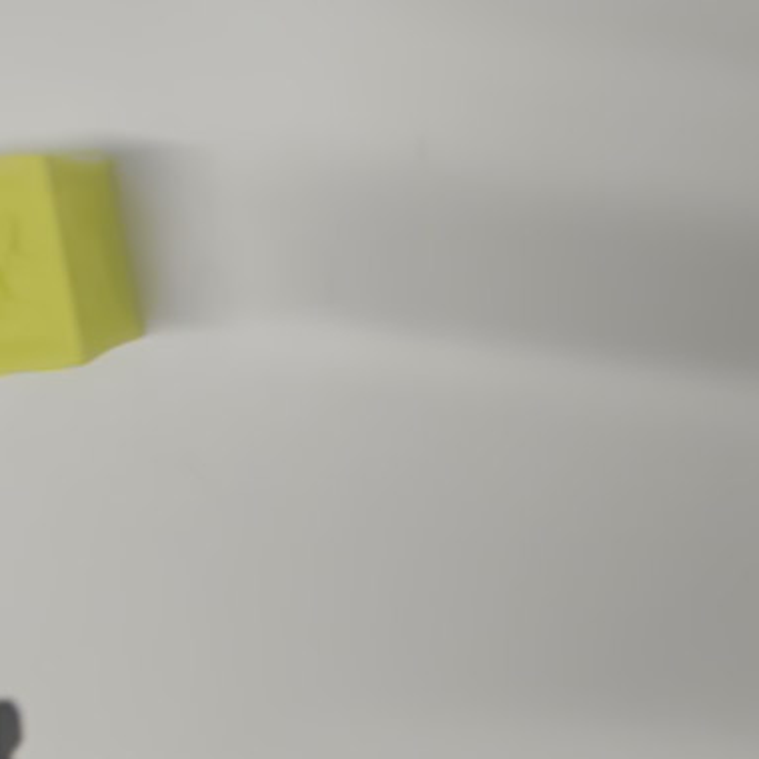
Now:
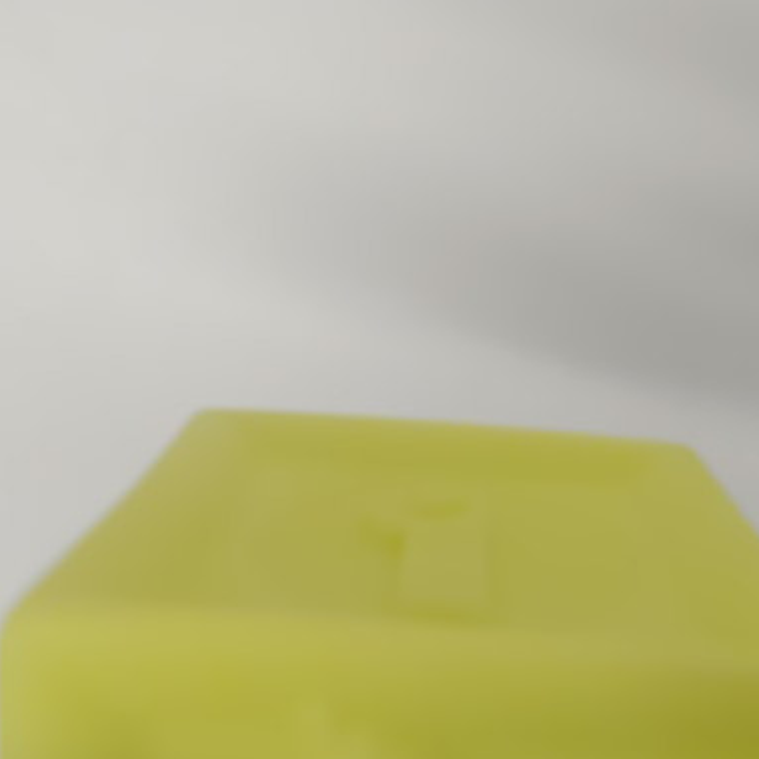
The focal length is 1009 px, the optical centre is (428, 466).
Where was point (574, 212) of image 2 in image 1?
[150, 105]
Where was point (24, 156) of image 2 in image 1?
out of view
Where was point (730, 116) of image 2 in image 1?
out of view
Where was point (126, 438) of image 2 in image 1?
out of view
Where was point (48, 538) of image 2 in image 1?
out of view
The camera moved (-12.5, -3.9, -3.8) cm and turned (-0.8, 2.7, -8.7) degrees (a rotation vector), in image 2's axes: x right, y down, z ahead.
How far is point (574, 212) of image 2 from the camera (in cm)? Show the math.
Match in image 1: (150, 105)
Lens distortion: small
Without the rotation = (150, 105) rotated by (0.8, -2.7, 8.7) degrees = (157, 42)
Shift in x = 157 - 574 = -417 px
Pixels from centre = 157 - 428 = -271 px
Depth = (focal length * move right - pixels from centre * move ahead) / shift = (1009 * (-12.5) - (-271) * (-3.8)) / (-417) = (-12612.5 - 1029.8) / (-417) = -13642.3 / (-417) = 32.7 cm
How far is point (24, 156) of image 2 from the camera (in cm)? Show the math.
Match in image 1: out of view, so can't triangulate
Depth: about 32.6 cm
